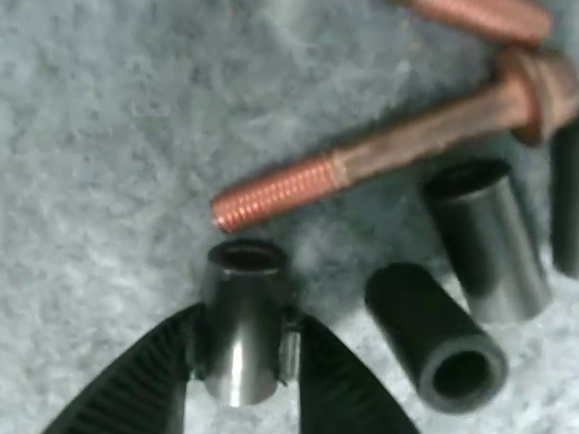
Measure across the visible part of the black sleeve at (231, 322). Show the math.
Physical span ≈ 2.5 cm
Endpoints: (195, 321), (296, 324)
Apparent span = √((296 − 195)² + (324 − 321)²) = 101 px
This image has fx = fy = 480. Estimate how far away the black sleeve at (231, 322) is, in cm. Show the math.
Depth = focal length × physical span ÷ apparent span = 480 × 2.5 ÷ 101 = 11.9 cm
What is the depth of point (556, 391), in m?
0.15
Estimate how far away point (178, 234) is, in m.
0.13
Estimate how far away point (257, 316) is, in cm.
11.1
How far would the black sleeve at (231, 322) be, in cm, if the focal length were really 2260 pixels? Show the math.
Depth = focal length × physical span ÷ apparent span = 2260 × 2.5 ÷ 101 = 55.9 cm
